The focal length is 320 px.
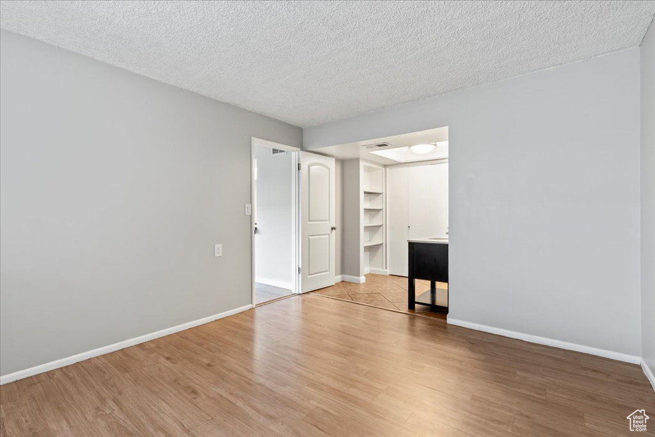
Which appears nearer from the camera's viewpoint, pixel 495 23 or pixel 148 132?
pixel 495 23

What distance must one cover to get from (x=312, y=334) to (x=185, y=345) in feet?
3.72

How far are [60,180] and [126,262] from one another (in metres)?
0.82

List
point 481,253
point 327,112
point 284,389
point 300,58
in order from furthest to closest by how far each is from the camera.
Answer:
point 327,112
point 481,253
point 300,58
point 284,389

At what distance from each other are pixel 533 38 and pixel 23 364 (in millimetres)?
4345

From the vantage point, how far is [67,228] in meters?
2.47

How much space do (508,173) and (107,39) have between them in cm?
347

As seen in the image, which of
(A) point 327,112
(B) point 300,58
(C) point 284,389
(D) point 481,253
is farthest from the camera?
(A) point 327,112

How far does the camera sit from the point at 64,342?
8.02ft

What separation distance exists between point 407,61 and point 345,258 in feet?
11.7

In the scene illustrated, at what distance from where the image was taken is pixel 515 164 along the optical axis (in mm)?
2924

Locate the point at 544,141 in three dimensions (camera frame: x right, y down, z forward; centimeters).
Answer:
(190, -68, 278)

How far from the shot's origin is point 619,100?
249cm

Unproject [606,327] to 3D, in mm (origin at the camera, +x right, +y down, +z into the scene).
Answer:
(2224, 868, 2539)

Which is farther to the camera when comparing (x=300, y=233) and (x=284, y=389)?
(x=300, y=233)

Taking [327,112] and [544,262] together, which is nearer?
[544,262]

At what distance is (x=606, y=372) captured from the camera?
2.29 meters

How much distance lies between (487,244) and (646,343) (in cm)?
127

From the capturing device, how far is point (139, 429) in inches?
67.1

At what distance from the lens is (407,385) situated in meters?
2.12

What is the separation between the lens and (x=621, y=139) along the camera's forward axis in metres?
2.48

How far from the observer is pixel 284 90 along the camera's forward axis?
3.29 m

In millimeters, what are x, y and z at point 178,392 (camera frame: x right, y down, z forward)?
(-958, 1121, 2049)
